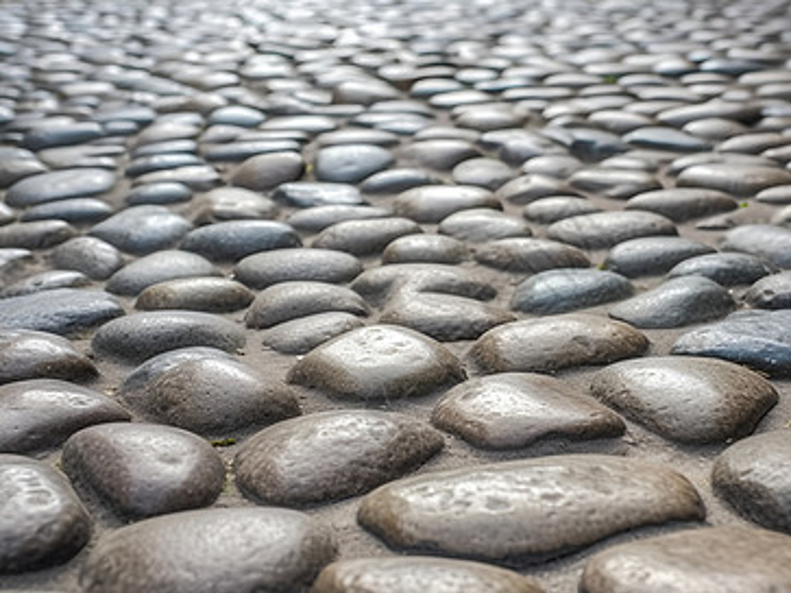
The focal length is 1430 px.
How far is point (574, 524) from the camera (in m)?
0.733
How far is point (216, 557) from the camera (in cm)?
70.5
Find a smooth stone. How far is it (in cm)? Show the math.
Location: (528, 506)
Edge pixels: (358, 519), (694, 493)
Size in pixels = sqrt((694 - 358)**2 + (519 - 493)**2) = 337 px
Actual size ~ 17.5 cm
Depth = focal length * actual size / size in pixels = 1430 * 17.5 / 337 = 74.3 cm
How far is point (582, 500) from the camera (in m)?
0.746
